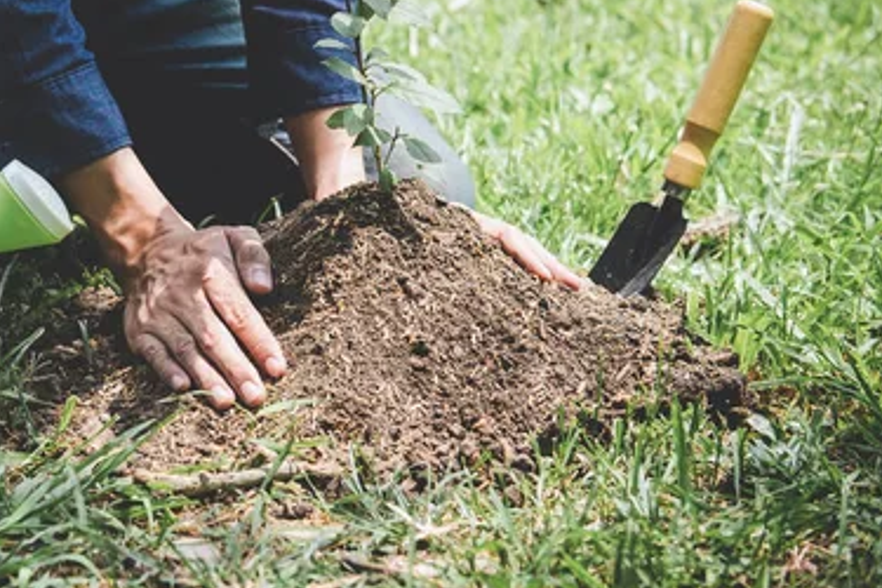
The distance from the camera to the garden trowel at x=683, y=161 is 1.52 metres.
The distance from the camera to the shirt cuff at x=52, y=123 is 1.45 metres.
